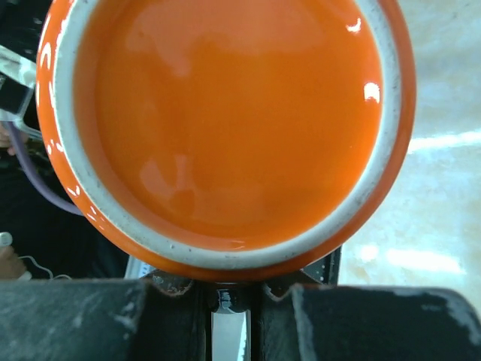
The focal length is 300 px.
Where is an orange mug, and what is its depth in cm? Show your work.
Pixel: (228, 137)
Endpoints: (44, 140), (409, 140)
Apparent size = 409 - 44 = 365 px
Physical size: about 9.4 cm
Distance from the camera = focal length * physical size / apparent size = 300 * 9.4 / 365 = 7.7 cm
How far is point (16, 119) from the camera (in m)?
0.220
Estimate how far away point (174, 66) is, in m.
0.079
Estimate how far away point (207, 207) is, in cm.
8.0
